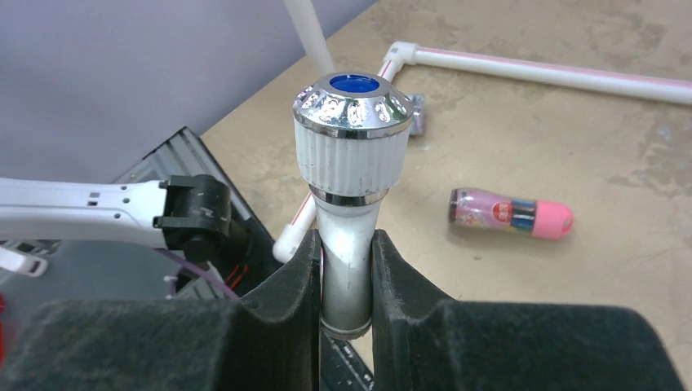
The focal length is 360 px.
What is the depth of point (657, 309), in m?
0.352
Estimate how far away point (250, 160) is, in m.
0.584
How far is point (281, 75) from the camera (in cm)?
66.4
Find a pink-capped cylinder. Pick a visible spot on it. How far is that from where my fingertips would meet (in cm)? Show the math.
Where the fingertips would meet: at (348, 237), depth: about 15.0 cm
Pink-capped cylinder: at (481, 209), depth: about 40.2 cm
Forward = object depth - fingertip depth = 40.2 - 15.0 = 25.2 cm
Right of the fingertips: about 14.8 cm
Down from the fingertips: about -0.6 cm
Distance = sqrt(forward^2 + right^2 + down^2) = sqrt(25.2^2 + 14.8^2 + (-0.6)^2) = 29.2 cm
